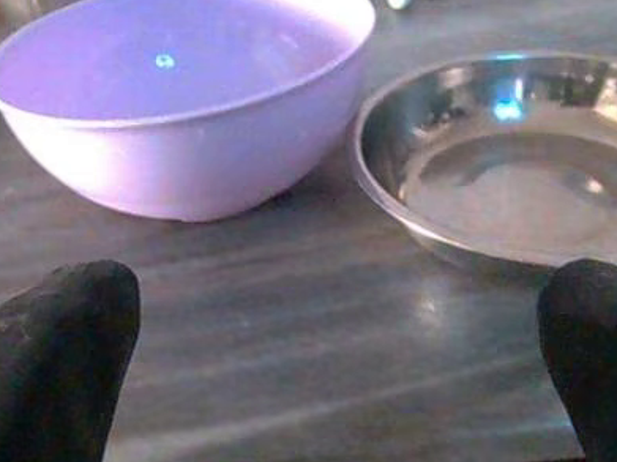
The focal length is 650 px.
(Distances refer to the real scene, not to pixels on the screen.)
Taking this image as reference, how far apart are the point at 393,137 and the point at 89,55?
0.431ft

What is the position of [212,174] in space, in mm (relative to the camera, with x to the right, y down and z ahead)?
(-29, -18, 197)

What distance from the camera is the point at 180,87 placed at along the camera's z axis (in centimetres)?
28.0

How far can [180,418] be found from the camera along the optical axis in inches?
6.81

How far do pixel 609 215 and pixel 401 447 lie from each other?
0.373 feet

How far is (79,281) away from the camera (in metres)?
0.085

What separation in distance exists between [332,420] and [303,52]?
15.6cm

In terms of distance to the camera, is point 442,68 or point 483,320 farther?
point 442,68

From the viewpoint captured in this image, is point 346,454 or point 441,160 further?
point 441,160

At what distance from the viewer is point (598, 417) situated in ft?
0.267

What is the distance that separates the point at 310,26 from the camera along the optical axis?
264 mm

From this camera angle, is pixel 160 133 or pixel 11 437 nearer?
pixel 11 437

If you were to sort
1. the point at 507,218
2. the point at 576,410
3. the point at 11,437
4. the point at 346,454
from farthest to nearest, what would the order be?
the point at 507,218 > the point at 346,454 > the point at 576,410 > the point at 11,437

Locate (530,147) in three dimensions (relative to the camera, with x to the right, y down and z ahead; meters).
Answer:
(0.086, -0.032, 0.248)

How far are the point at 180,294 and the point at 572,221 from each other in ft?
0.443

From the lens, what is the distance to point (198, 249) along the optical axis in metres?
0.230

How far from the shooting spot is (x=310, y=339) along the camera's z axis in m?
0.191

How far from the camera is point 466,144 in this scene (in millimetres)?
249

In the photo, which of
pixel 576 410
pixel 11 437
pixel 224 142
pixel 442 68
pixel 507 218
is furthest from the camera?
pixel 442 68

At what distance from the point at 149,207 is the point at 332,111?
0.068 metres

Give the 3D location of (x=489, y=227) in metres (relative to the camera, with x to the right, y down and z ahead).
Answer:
(0.062, -0.001, 0.219)

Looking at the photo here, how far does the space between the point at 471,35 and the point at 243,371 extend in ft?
0.850

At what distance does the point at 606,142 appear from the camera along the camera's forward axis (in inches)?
9.50
